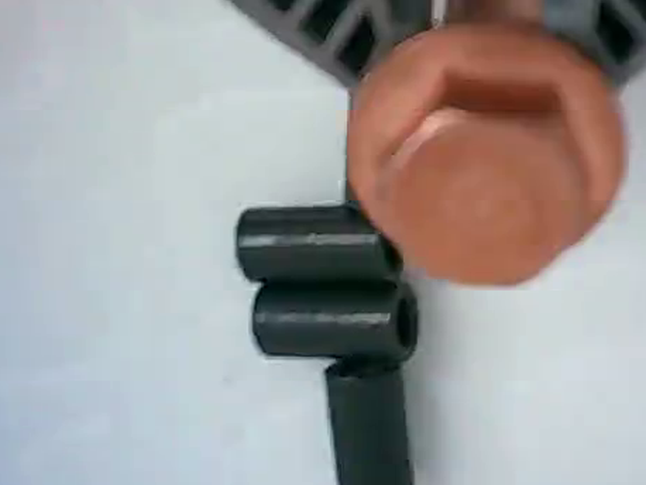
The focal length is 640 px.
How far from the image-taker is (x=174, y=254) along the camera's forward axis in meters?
0.296

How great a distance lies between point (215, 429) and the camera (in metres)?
0.281

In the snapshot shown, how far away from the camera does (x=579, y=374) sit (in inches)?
12.65

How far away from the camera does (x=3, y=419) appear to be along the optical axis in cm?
26.3

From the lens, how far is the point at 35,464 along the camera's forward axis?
10.25 inches

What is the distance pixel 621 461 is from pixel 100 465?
24.5 centimetres

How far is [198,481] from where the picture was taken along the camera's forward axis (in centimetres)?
27.3

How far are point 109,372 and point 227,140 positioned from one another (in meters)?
0.123

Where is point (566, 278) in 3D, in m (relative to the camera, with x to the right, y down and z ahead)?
(0.124, 0.018, 0.328)

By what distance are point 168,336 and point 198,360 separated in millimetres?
17

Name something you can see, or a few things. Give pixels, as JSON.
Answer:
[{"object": "bolt", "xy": [485, 154]}]

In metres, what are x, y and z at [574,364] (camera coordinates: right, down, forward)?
(0.126, 0.061, 0.322)

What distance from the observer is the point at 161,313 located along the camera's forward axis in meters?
0.289

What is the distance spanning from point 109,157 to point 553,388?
9.55 inches

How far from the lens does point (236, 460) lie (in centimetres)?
27.9
